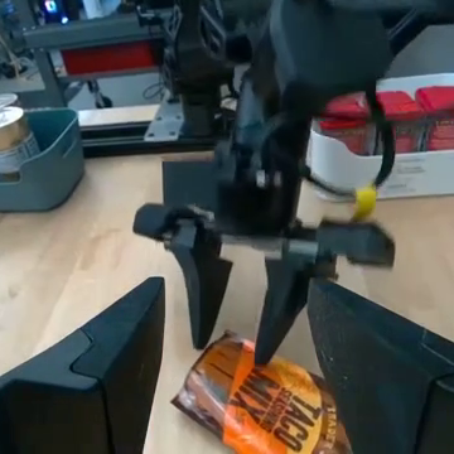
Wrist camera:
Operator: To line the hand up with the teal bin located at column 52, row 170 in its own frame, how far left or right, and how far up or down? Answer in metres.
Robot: left: 0.185 m; down: 0.044 m
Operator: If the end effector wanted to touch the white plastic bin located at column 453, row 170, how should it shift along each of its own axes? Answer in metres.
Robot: right: 0.246 m; down: 0.027 m; forward: 0.308 m
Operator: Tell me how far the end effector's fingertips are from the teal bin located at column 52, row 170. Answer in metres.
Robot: 0.429 m
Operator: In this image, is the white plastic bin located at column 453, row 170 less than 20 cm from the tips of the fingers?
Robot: no
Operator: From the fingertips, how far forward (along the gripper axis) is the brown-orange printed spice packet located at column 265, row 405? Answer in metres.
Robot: 0.114 m
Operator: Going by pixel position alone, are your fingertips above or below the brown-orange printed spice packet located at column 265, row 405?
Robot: above
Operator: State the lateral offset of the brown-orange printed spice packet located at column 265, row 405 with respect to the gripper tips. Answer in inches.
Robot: right: 1.3 in
